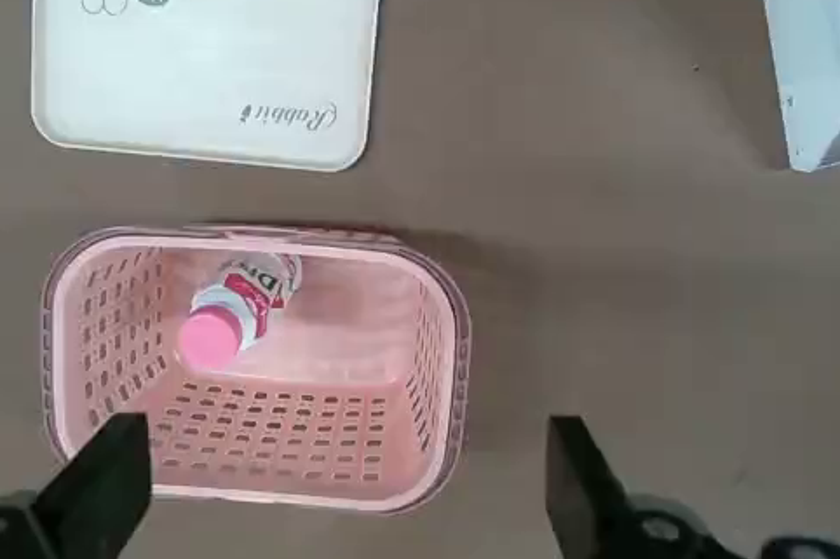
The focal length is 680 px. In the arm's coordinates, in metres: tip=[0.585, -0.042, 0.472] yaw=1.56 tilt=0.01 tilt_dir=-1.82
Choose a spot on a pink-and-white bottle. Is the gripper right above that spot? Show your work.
Pink-and-white bottle: at (232, 312)
Spot straight below the gripper: (394, 198)
Error right in the picture ≈ -0.104 m
Error up in the picture ≈ -0.055 m
Picture right, in the arm's axes = (cos(yaw), sin(yaw)) = (cos(1.56), sin(1.56)) = (0.011, 1.000)
Picture up, in the arm's axes = (-sin(yaw), cos(yaw)) = (-1.000, 0.011)
Move = error right × picture right + error up × picture up = -0.104 × (0.011, 1.000) + (-0.055) × (-1.000, 0.011) = (0.054, -0.105) m
Target = tip + move = (0.585, -0.042) + (0.054, -0.105) = (0.639, -0.147) m
Distance to move = √(0.054² + (-0.105)²) = 0.118 m
Lined up (within 0.02 m)? 0.118 ≥ 0.02, so no
